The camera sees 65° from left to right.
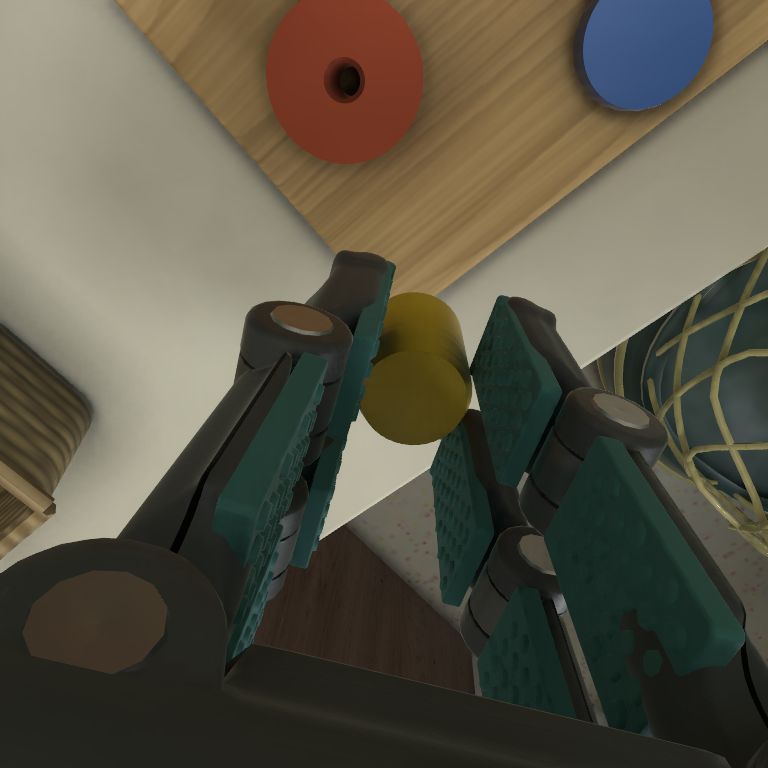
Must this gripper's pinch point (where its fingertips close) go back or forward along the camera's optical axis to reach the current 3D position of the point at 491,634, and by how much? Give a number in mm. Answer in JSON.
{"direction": "back", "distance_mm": 26}

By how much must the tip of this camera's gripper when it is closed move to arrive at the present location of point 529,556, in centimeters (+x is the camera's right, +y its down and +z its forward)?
(1.8, 2.4, -2.7)

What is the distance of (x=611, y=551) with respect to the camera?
0.242 feet

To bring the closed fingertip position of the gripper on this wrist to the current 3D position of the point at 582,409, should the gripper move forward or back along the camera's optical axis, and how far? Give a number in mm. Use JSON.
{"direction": "back", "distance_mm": 41}

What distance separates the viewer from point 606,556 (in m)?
0.075

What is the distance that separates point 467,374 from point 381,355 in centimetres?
2.0

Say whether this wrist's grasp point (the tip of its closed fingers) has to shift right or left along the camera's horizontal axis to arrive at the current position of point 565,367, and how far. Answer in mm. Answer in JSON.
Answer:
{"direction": "right", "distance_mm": 25}

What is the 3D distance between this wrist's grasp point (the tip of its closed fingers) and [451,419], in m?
0.012

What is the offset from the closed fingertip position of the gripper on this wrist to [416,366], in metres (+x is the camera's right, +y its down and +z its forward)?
(0.001, -0.009, 0.002)

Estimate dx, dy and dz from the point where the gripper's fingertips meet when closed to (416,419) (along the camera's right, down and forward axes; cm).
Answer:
(0.1, 0.2, 0.8)

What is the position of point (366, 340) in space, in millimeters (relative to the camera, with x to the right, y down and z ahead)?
(-3, -7, 92)

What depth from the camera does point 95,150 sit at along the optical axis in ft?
0.917

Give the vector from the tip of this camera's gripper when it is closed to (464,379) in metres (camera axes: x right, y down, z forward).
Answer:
(0.011, -0.007, 0.003)

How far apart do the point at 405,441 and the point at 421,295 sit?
0.137 ft

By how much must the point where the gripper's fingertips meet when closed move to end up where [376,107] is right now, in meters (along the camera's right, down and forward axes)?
(-0.009, -0.108, 0.092)

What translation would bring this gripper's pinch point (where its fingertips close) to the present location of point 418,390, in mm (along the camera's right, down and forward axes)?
(1, -4, 4)

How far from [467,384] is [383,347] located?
0.020 m

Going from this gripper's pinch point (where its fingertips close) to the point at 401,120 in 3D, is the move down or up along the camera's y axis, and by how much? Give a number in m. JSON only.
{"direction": "up", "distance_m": 0.103}

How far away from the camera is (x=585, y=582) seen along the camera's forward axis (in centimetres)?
7.7

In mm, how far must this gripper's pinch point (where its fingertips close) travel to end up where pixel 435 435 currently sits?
12
